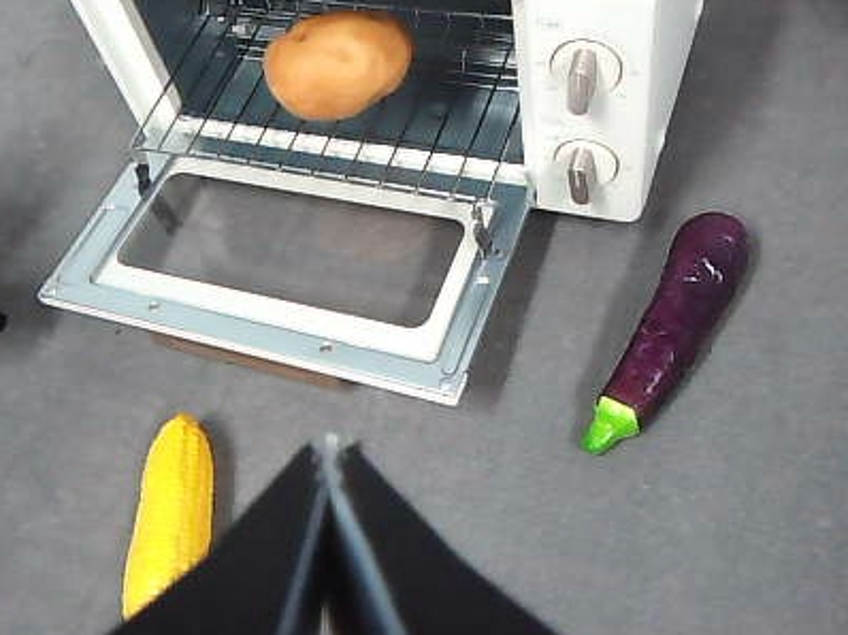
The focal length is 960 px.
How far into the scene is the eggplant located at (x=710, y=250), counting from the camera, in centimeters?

Approximately 55 cm.

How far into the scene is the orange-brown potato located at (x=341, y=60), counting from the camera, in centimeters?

Approximately 57 cm.

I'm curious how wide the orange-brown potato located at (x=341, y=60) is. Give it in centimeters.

Roughly 9 cm.

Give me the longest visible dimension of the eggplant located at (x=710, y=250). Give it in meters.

It measures roughly 0.15 m.

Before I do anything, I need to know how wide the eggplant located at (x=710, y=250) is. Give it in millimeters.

About 35 mm across.

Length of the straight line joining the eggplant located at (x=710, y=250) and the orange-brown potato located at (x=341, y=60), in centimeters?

24 cm

